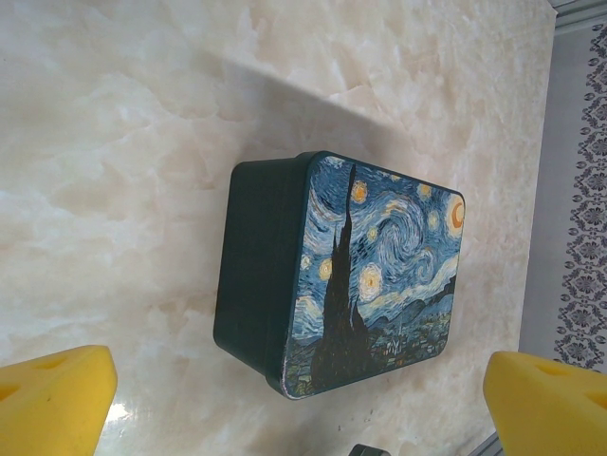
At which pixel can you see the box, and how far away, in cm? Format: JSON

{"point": [379, 275], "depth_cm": 22.7}

